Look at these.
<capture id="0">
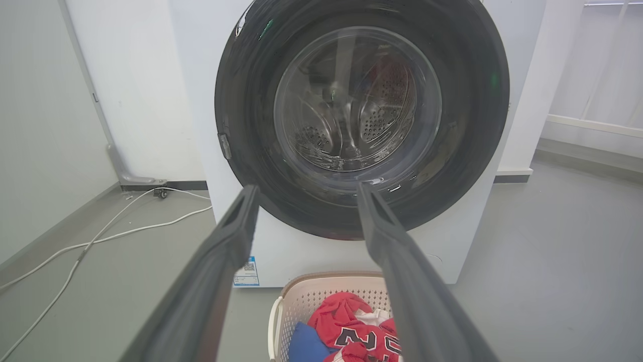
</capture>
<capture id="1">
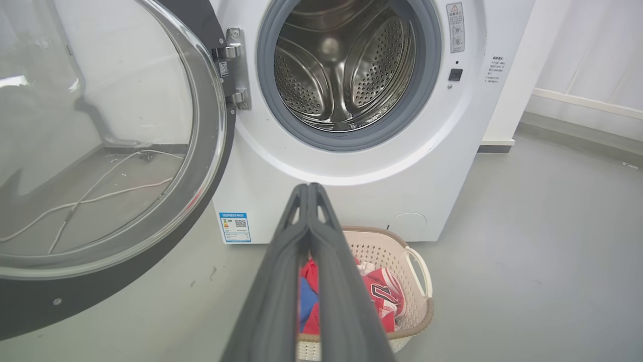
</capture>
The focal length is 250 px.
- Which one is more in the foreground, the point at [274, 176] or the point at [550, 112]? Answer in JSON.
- {"result": "point at [274, 176]"}
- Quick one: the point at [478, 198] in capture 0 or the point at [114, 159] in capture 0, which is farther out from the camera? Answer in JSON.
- {"result": "point at [114, 159] in capture 0"}
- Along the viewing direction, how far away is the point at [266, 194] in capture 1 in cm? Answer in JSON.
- {"result_cm": 58.8}
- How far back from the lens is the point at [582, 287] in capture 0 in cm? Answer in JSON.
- {"result_cm": 65.4}
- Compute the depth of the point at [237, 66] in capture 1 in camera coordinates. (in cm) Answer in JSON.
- {"result_cm": 44.5}
